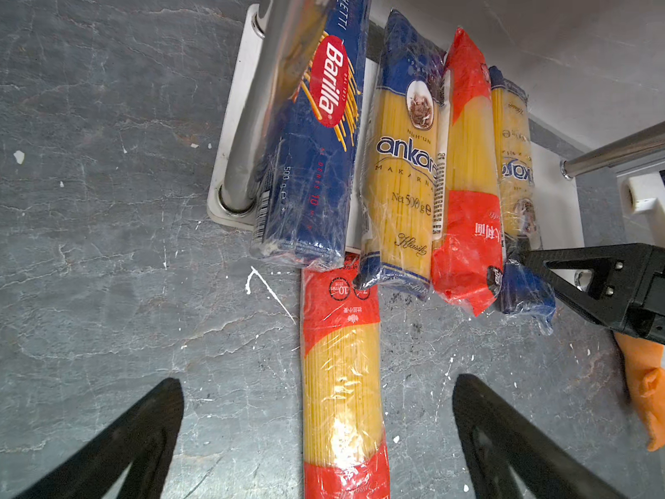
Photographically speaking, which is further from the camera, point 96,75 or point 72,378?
point 96,75

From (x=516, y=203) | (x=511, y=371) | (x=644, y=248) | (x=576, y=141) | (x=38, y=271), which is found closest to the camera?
(x=38, y=271)

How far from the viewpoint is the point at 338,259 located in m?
0.200

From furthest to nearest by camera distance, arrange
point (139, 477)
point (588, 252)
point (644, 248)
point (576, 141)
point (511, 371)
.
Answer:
point (576, 141), point (511, 371), point (588, 252), point (644, 248), point (139, 477)

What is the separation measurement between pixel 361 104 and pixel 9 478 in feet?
1.179

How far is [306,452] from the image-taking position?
26.1cm

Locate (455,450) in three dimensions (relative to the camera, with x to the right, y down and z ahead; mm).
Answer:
(142, 218, 344)

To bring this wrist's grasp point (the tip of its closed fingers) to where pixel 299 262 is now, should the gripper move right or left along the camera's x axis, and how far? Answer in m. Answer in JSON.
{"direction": "left", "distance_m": 0.019}

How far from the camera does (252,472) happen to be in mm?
248

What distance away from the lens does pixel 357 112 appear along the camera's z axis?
233 millimetres

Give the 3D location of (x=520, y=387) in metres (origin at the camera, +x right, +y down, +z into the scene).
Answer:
(0.259, 0.177, 0.408)

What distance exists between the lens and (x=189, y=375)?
0.238 metres

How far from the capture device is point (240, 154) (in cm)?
13.4

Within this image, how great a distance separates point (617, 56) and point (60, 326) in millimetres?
787

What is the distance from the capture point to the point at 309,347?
0.270 m

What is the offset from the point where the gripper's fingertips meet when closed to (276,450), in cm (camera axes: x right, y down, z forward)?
(-4.6, 12.4, 16.3)

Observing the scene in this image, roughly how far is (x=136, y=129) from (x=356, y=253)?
232mm

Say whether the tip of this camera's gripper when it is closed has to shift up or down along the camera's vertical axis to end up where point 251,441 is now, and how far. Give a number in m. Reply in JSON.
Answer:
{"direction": "down", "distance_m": 0.112}

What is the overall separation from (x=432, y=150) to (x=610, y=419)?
537 millimetres

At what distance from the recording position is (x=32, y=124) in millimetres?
214

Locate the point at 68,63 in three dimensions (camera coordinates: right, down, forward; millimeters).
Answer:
(-236, -154, 231)

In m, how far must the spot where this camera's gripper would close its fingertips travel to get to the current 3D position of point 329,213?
0.121

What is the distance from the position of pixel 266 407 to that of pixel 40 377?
171 millimetres

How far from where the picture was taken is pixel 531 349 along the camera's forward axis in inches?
17.00

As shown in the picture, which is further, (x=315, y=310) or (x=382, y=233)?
(x=315, y=310)

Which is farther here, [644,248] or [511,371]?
[511,371]

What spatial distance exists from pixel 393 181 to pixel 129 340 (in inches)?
9.90
